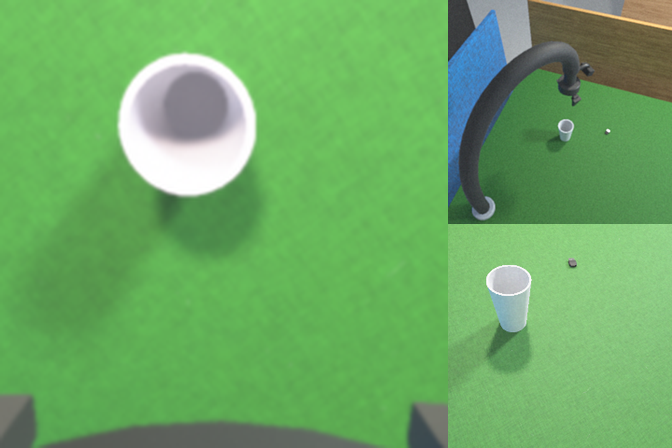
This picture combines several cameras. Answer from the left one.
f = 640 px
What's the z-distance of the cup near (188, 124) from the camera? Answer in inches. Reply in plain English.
The cup near (188, 124) sits 17.7 inches from the camera.
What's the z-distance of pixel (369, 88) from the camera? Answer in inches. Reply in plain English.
Pixel (369, 88) sits 17.6 inches from the camera.
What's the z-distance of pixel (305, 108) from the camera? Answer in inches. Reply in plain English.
Pixel (305, 108) sits 17.7 inches from the camera.
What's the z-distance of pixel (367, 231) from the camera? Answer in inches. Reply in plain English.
Pixel (367, 231) sits 18.7 inches from the camera.
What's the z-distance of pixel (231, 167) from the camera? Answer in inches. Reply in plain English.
Pixel (231, 167) sits 14.0 inches from the camera.
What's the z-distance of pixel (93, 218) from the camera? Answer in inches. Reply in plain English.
Pixel (93, 218) sits 18.6 inches from the camera.
